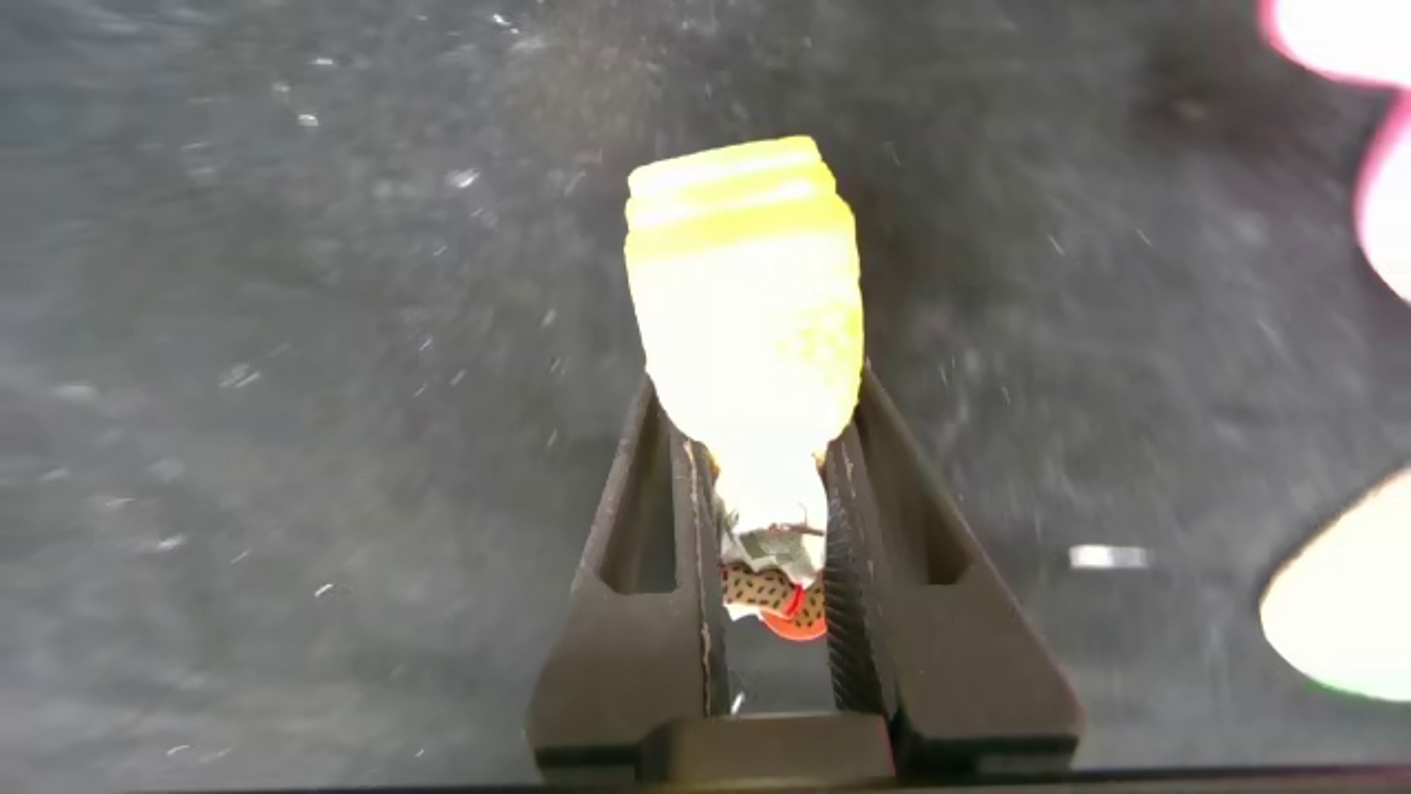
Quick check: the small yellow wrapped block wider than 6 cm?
no
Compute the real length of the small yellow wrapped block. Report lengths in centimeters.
I'd put the small yellow wrapped block at 4.9 cm.
